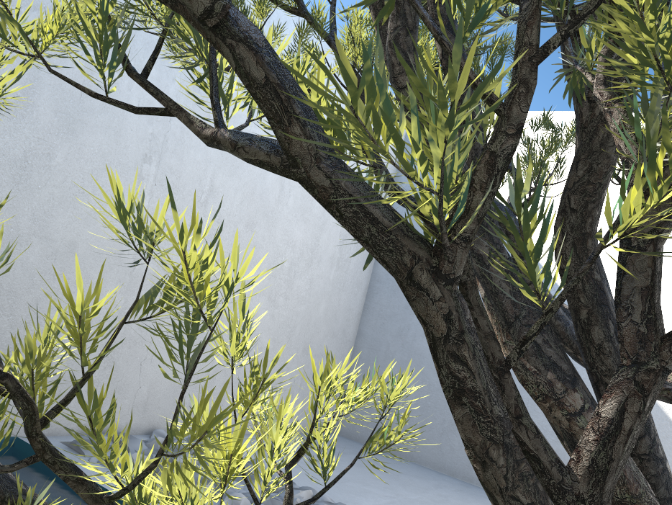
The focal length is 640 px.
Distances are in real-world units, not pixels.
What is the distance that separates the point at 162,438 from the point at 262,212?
1.54m

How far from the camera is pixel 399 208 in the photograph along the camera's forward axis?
5.27 meters

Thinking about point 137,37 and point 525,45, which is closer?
point 525,45

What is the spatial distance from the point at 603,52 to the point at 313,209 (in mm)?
4266

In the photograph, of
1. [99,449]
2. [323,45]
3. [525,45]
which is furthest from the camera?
[323,45]

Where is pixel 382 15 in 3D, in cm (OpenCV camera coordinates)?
(2, -8, 23)

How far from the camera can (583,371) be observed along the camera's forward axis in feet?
13.7

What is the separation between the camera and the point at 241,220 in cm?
398

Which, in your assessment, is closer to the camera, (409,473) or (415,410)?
(409,473)

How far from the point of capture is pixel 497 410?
0.72ft

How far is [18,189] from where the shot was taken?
2845 mm

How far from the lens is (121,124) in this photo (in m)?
3.22

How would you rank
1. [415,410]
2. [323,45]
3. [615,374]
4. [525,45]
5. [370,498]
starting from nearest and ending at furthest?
[525,45] < [615,374] < [370,498] < [323,45] < [415,410]

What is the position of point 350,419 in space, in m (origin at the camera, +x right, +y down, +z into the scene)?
(0.11, 1.35, 5.07)

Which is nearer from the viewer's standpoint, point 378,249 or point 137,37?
point 378,249

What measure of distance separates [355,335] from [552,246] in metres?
5.03

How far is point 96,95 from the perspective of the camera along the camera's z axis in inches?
10.7

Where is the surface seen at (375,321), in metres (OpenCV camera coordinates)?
(0.32, 0.56, 5.15)

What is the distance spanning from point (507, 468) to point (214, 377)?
390cm

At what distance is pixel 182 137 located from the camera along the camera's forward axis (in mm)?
3537

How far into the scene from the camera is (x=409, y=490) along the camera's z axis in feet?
12.3

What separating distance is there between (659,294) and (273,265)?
408 cm

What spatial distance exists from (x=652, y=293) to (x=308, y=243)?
4329 mm
